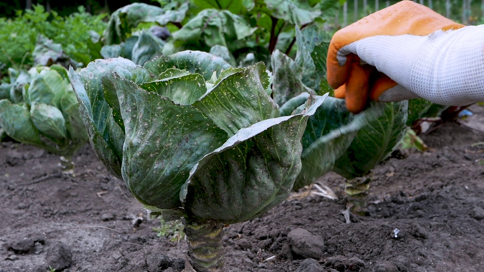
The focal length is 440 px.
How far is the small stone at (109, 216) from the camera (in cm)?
266.8
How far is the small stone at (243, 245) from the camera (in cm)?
217.2
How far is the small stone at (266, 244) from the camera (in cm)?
217.8
